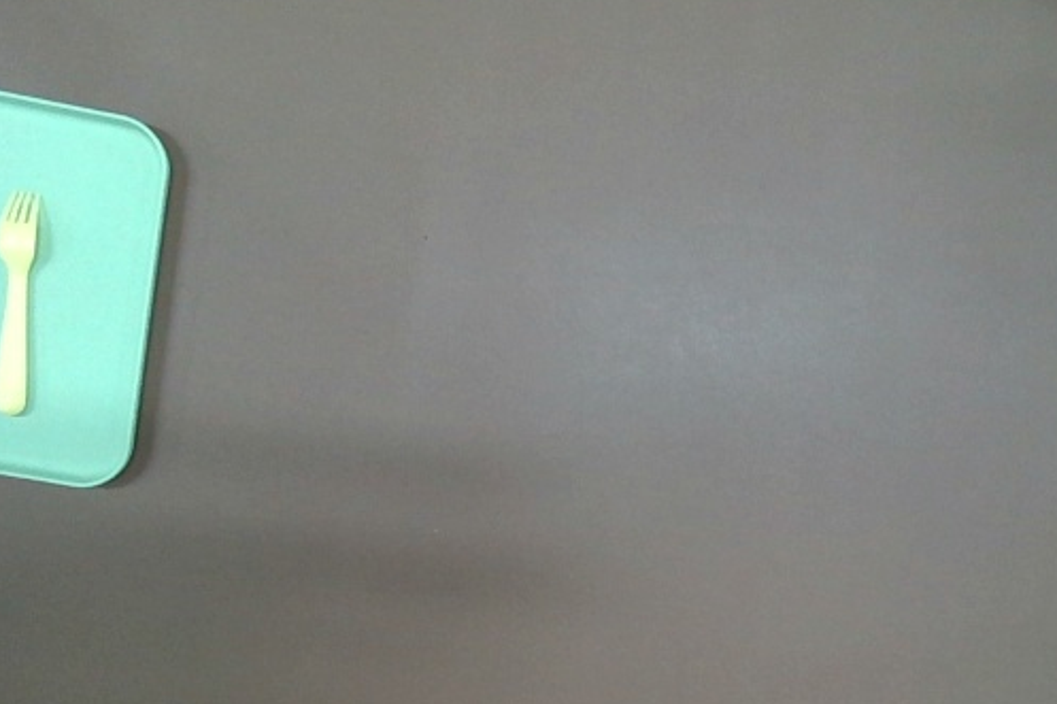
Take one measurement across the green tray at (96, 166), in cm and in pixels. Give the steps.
Actual span ≈ 26.5 cm
Edge pixels: (1, 472), (50, 103)
Apparent span = sqrt((50 - 1)^2 + (472 - 103)^2) = 372 px
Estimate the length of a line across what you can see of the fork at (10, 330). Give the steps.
Actual span ≈ 15.7 cm
Edge pixels: (5, 413), (20, 192)
Apparent span = sqrt((20 - 5)^2 + (413 - 192)^2) = 222 px
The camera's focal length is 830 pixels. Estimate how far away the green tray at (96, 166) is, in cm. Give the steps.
Depth = focal length * actual span / apparent span = 830 * 26.5 / 372 = 59.1 cm
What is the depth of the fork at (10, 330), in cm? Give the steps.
Depth = focal length * actual span / apparent span = 830 * 15.7 / 222 = 58.7 cm
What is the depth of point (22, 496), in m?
0.60
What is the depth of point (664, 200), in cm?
60.5
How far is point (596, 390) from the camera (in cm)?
61.6
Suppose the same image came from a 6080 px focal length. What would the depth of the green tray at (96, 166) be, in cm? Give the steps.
Depth = focal length * actual span / apparent span = 6080 * 26.5 / 372 = 433.1 cm
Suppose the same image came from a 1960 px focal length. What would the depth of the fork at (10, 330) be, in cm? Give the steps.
Depth = focal length * actual span / apparent span = 1960 * 15.7 / 222 = 138.6 cm
